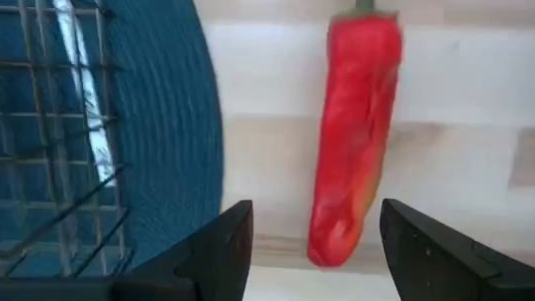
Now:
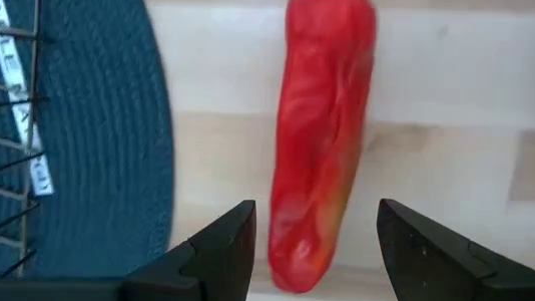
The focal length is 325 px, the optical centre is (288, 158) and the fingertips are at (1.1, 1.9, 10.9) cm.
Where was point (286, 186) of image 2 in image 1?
[328, 177]
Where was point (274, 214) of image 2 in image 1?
[316, 200]
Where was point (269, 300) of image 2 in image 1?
[299, 274]
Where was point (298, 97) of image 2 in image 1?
[339, 106]
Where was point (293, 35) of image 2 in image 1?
[335, 54]
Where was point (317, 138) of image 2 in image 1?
[355, 138]
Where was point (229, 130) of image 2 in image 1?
[272, 130]
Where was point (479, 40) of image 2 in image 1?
[486, 53]
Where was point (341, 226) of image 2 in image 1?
[370, 210]
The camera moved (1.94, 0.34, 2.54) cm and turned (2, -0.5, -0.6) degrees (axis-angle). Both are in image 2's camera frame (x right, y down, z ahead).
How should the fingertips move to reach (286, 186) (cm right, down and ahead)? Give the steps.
Same point in image 1: (328, 177)
Lens distortion: small
With the camera's turn undone = (328, 177) rotated by (-2, 0.5, 0.6) degrees = (331, 189)
Shift in x = 331 - 286 = 45 px
Pixels from centre = 331 - 288 = 43 px
Depth = (focal length · move right - pixels from centre · move ahead) / shift = (325 · 1.94 - 43 · 2.54) / 45 = (630.5 - 109.22) / 45 = 521.28 / 45 = 11.6 cm
Right of the camera = (x - centre x) · depth / focal length = (286 - 288) · 11.6 / 325 = -0.1 cm
Down from the camera = (y - centre y) · depth / focal length = (186 - 158) · 11.6 / 325 = 1.0 cm
Offset = (right, down, depth) - fingertips = (-0.1, 1.0, 11.6) - (1.1, 1.9, 10.9) = (-1.2, -0.9, 0.7) cm
Would closing now pinch that exact spot? maybe
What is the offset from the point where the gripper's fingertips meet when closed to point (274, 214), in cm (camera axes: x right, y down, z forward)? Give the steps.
Same point in image 1: (316, 200)
Lens distortion: small
With the camera's turn undone = (316, 200) rotated by (-2, 0.5, 0.6) degrees = (319, 212)
Shift in x = 319 - 274 = 45 px
Pixels from centre = 319 - 288 = 31 px
Depth = (focal length · move right - pixels from centre · move ahead) / shift = (325 · 1.94 - 31 · 2.54) / 45 = (630.5 - 78.74) / 45 = 551.76 / 45 = 12.3 cm
Right of the camera = (x - centre x) · depth / focal length = (274 - 288) · 12.3 / 325 = -0.5 cm
Down from the camera = (y - centre y) · depth / focal length = (214 - 158) · 12.3 / 325 = 2.1 cm
Offset = (right, down, depth) - fingertips = (-0.5, 2.1, 12.3) - (1.1, 1.9, 10.9) = (-1.6, 0.2, 1.4) cm
Would closing now pinch that exact spot? maybe
